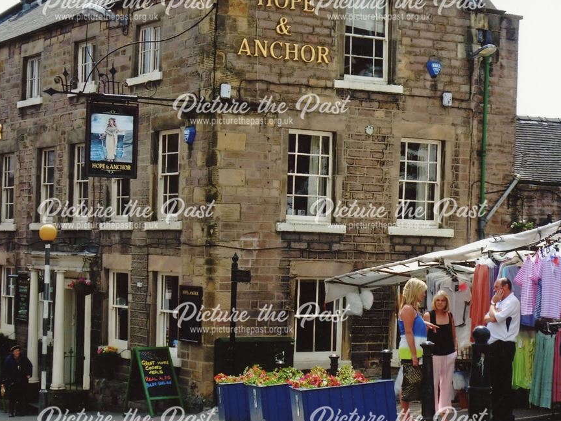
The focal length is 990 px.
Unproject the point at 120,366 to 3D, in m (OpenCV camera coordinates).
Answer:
(-3.29, 3.20, 20.37)

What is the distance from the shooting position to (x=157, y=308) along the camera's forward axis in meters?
19.4

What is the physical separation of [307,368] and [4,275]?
10.6 m

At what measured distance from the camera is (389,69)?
63.5 ft

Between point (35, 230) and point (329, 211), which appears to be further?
point (35, 230)

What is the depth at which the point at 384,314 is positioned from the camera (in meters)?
19.0

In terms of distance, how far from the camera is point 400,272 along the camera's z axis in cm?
1570

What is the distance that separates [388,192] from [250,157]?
2972 millimetres

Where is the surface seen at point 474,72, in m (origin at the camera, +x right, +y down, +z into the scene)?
(3.89, -2.76, 20.07)

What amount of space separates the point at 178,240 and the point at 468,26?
7.25 m

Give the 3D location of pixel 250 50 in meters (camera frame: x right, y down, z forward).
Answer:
(-0.55, -2.88, 17.99)

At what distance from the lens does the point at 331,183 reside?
1877 centimetres

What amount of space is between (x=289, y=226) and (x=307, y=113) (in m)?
2.14

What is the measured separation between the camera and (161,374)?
18125mm

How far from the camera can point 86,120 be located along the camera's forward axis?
17.4 metres

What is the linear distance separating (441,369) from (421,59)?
28.1 feet

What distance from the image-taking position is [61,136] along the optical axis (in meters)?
22.6

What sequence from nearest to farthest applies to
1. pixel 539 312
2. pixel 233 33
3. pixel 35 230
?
pixel 539 312, pixel 233 33, pixel 35 230

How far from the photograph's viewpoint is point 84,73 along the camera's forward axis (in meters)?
22.3

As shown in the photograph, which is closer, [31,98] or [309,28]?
[309,28]

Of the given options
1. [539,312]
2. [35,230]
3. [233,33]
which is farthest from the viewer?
[35,230]

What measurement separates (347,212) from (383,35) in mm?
3551

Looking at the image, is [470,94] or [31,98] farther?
[31,98]
